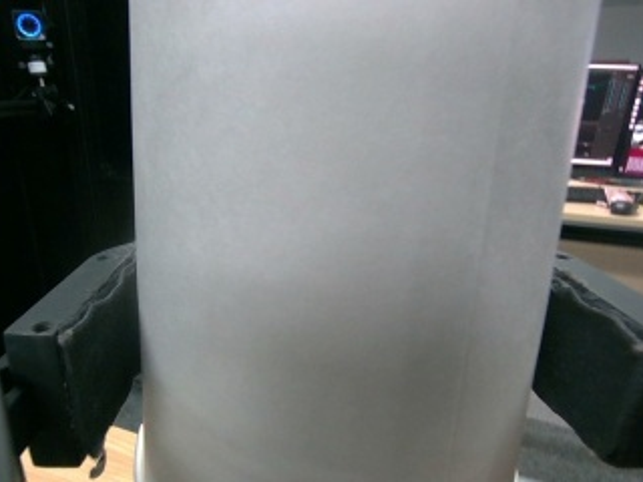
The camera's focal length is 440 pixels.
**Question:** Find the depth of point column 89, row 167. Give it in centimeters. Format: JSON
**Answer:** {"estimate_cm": 126.1}

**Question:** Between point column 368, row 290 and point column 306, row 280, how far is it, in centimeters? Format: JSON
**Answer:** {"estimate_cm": 0.8}

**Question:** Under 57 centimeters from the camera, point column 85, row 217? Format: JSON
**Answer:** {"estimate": false}

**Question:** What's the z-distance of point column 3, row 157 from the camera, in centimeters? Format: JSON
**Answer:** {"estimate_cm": 109.3}

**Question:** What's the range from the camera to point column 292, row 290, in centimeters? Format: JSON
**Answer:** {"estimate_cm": 5.4}

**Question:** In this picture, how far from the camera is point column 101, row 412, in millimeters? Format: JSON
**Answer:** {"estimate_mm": 70}

